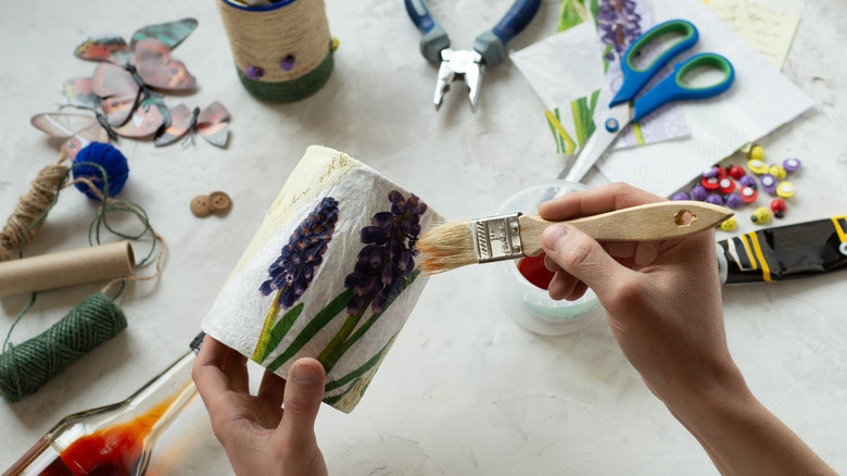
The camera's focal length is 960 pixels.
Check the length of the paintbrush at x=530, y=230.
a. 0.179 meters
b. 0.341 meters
a.

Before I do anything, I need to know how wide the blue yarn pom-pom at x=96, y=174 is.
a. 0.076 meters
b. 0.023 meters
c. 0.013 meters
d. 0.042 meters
d.

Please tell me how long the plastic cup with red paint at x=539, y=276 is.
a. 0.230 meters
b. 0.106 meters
b.

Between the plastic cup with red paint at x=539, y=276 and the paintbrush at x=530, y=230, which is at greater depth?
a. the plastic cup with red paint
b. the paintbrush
a.

